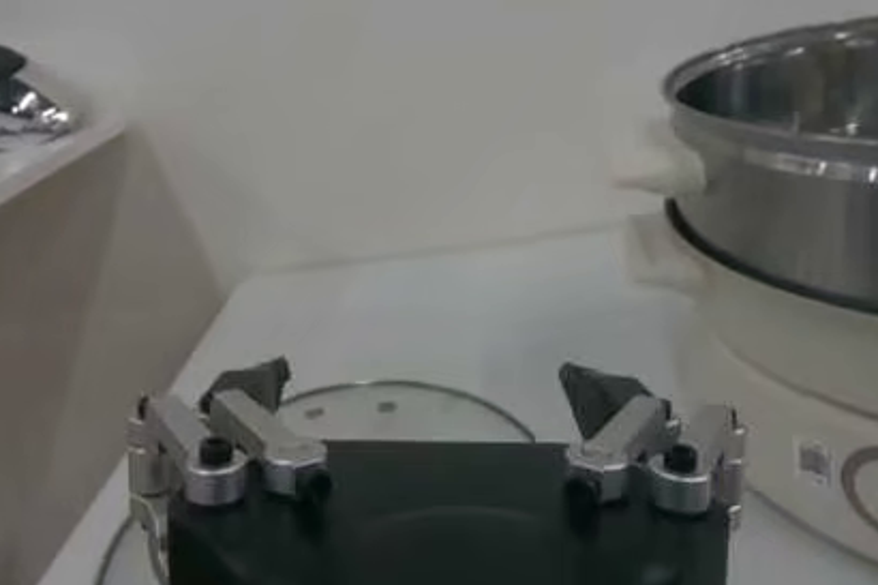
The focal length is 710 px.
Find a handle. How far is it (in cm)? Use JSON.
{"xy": [662, 170], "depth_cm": 35.6}
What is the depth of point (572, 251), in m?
0.72
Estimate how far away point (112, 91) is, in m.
0.74
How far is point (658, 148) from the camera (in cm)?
37.1
